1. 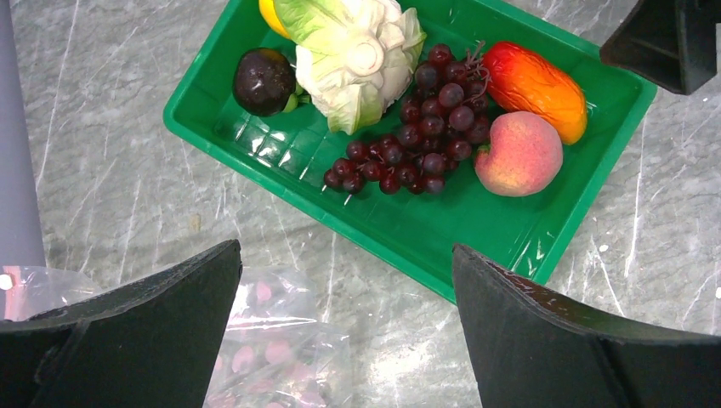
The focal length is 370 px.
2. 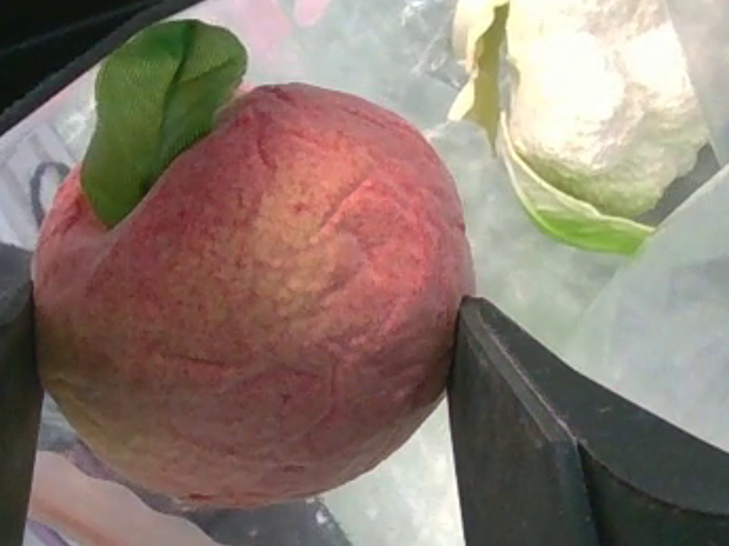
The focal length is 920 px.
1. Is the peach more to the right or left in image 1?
Right.
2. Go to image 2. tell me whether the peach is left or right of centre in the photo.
Left.
